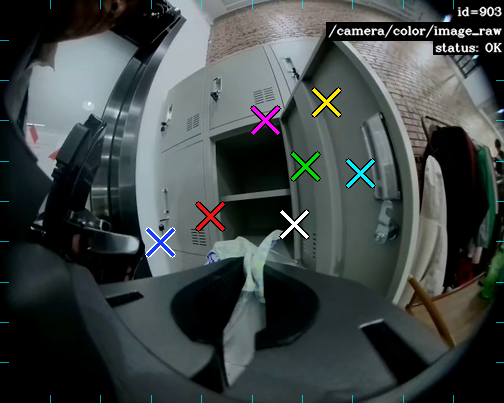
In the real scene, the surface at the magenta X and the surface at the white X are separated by 31.3 cm, point to point.
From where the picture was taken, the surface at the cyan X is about 11.7 cm away.
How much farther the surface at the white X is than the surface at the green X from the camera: 5.4 cm.
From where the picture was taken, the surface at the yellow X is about 14.2 cm away.
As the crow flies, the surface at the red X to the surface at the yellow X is 41.6 cm.
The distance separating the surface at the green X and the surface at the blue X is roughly 67.6 cm.
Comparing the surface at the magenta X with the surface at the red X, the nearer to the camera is the surface at the magenta X.
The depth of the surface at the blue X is 48.5 cm.
